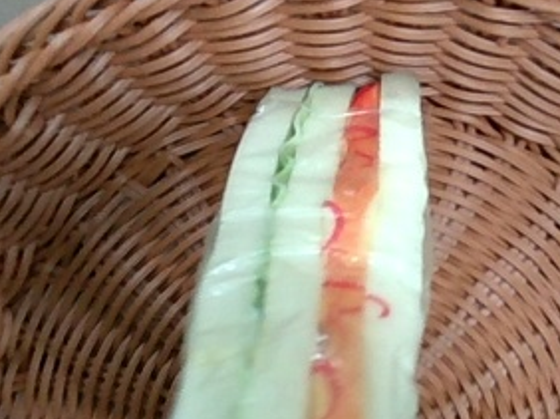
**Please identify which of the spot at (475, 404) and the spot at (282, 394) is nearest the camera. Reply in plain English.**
It's the spot at (282, 394).

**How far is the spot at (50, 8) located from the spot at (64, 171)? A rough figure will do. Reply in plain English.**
About 50 millimeters.

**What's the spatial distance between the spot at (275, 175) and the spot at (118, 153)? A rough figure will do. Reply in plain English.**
Estimated: 55 millimeters.

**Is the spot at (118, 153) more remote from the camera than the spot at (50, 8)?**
Yes.

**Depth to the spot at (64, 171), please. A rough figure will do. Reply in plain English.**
Roughly 227 millimeters.

